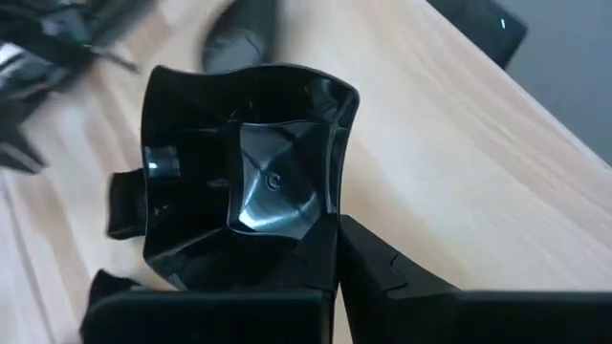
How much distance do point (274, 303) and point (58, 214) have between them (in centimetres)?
61.6

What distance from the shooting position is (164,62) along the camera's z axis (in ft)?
1.603

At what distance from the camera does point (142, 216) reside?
406 millimetres

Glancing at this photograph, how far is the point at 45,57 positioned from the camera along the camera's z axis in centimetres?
47.5

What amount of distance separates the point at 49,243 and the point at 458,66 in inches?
24.34

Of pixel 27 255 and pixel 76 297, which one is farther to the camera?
pixel 27 255

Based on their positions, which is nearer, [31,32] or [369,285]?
[369,285]

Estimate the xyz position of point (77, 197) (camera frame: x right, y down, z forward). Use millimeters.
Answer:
(-366, 37, 495)

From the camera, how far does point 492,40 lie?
65.4 cm

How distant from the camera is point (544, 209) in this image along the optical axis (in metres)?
0.168

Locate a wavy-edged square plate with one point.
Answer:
(254,167)

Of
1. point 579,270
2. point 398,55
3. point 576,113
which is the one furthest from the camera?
point 576,113

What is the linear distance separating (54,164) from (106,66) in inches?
7.50

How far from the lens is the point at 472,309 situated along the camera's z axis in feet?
0.117

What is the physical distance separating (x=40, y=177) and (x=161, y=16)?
0.344 m

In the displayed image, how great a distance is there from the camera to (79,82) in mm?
539

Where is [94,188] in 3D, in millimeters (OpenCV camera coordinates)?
(-335, 23, 488)

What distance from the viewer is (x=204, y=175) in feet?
0.427
